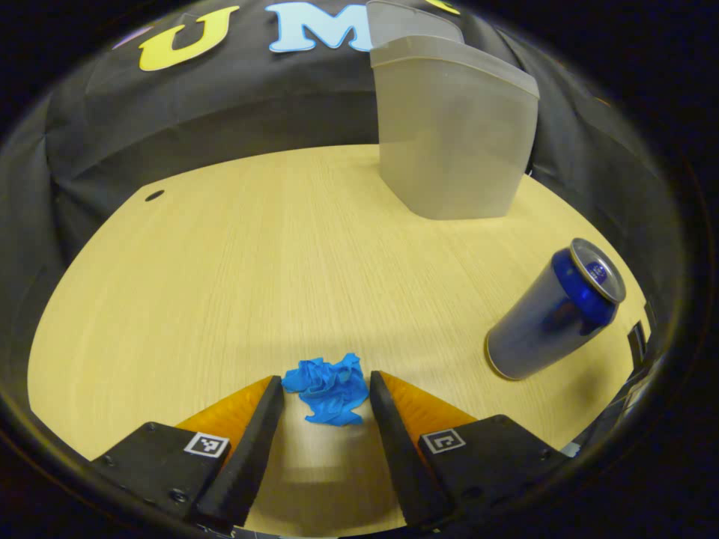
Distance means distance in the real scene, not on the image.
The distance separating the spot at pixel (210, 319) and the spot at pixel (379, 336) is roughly 0.159 m.
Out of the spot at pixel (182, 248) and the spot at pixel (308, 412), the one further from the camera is the spot at pixel (182, 248).
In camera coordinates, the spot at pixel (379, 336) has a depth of 0.193 m.
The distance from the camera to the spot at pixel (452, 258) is 0.277 m.
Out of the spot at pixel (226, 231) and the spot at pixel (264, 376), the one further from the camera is the spot at pixel (226, 231).
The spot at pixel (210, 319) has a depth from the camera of 0.191 m.
